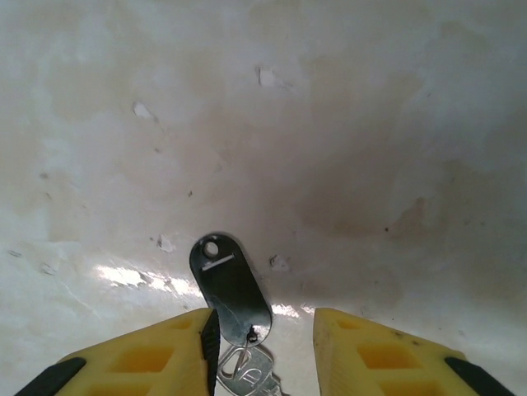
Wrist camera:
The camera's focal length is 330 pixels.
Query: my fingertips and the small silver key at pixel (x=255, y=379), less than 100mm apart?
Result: Yes
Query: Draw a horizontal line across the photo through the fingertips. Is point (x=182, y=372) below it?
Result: Yes
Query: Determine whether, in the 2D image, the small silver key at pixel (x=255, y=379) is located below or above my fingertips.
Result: Below
